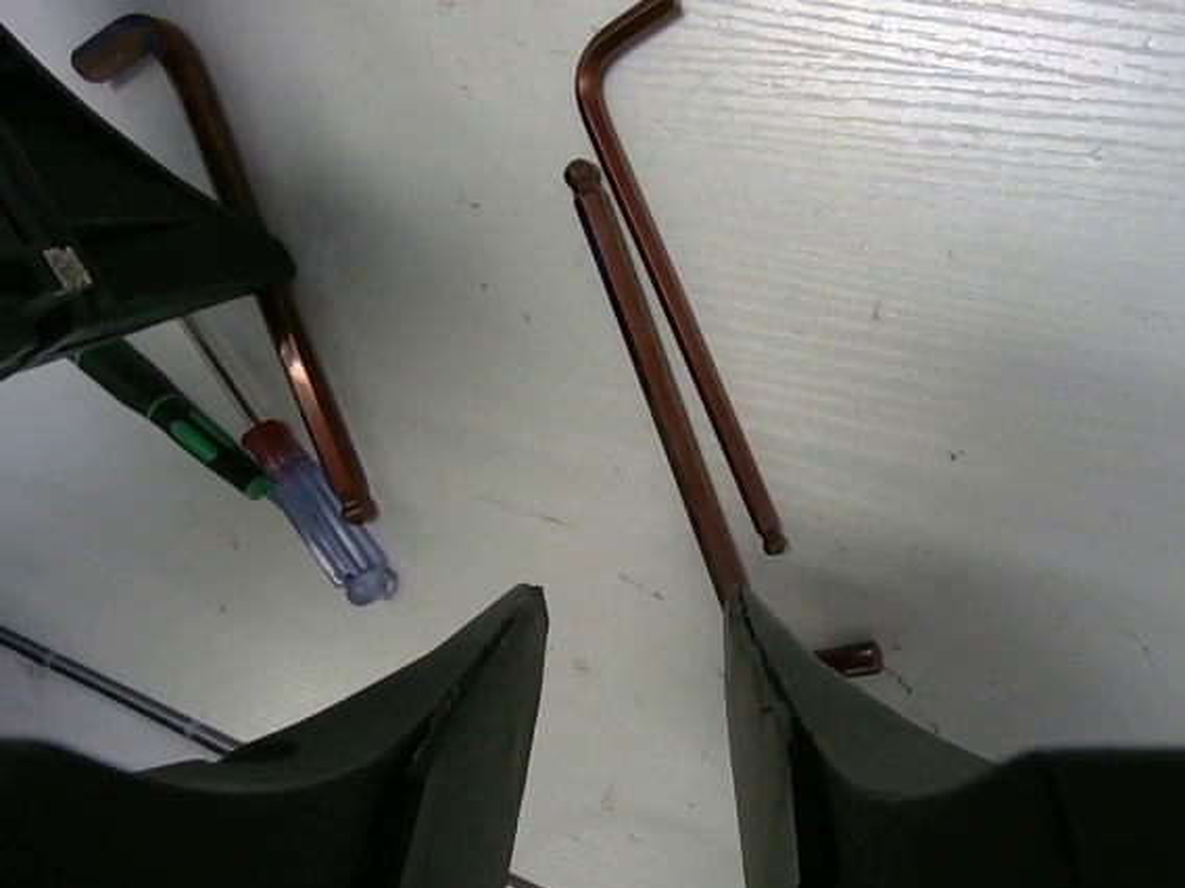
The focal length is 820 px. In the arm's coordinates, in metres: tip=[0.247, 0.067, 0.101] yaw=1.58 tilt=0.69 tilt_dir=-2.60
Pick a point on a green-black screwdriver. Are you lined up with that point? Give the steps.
Green-black screwdriver: at (113, 363)
Going straight down, the gripper lands at: (770, 482)
Error right in the picture: about -0.251 m
Error up in the picture: about 0.021 m
Picture right, in the arm's axes = (cos(yaw), sin(yaw)) = (cos(1.58), sin(1.58)) = (-0.009, 1.000)
Picture up, in the arm's axes = (-sin(yaw), cos(yaw)) = (-1.000, -0.009)
Move = error right * picture right + error up * picture up = -0.251 * (-0.009, 1.000) + 0.021 * (-1.000, -0.009) = (-0.019, -0.251) m
Goal = tip + move = (0.247, 0.067) + (-0.019, -0.251) = (0.228, -0.184) m
Length of the move = sqrt((-0.019)^2 + (-0.251)^2) = 0.252 m
Lined up (within 0.02 m)? 0.252 >= 0.02, so no
